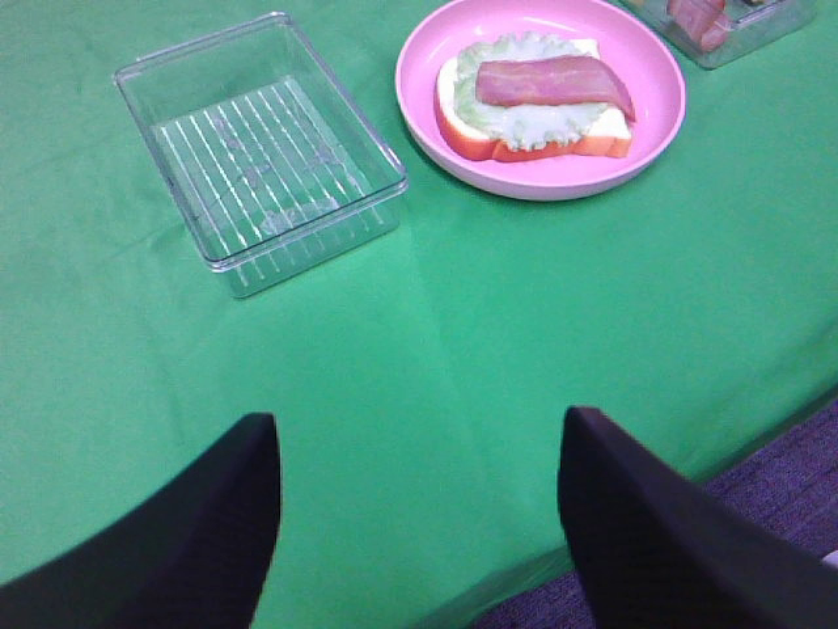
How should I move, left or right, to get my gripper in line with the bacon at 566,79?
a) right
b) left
a
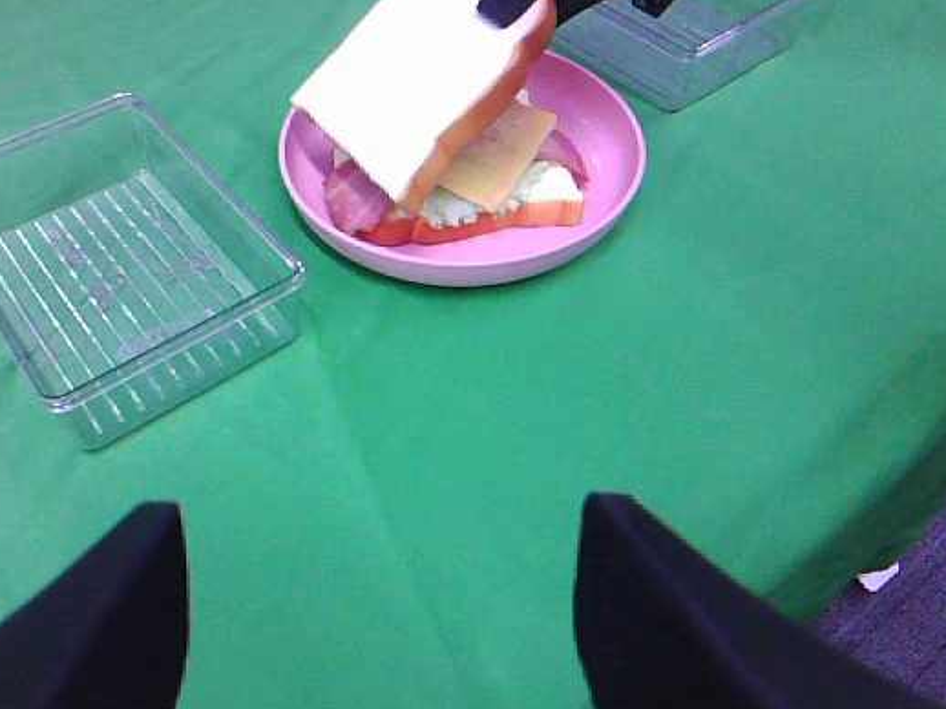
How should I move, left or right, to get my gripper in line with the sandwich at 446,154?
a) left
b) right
b
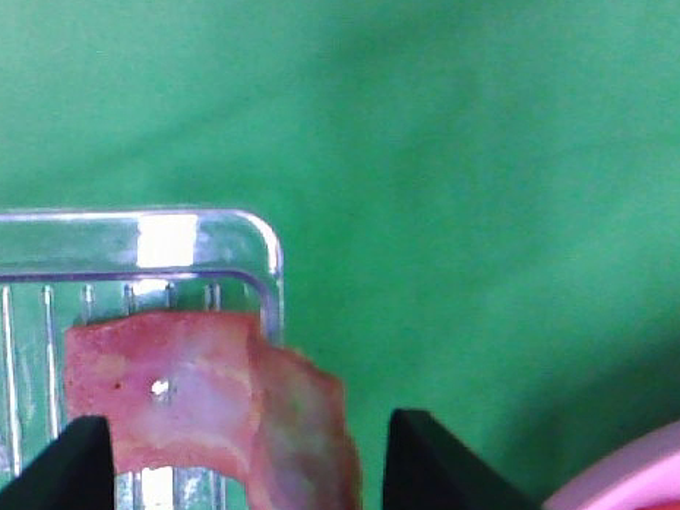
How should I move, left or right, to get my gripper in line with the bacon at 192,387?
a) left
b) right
a
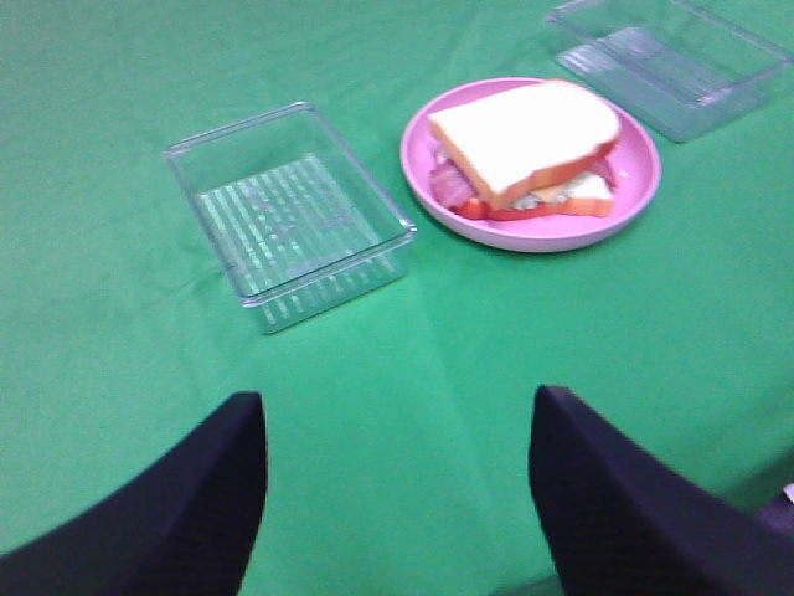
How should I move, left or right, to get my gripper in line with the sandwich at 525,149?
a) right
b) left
a
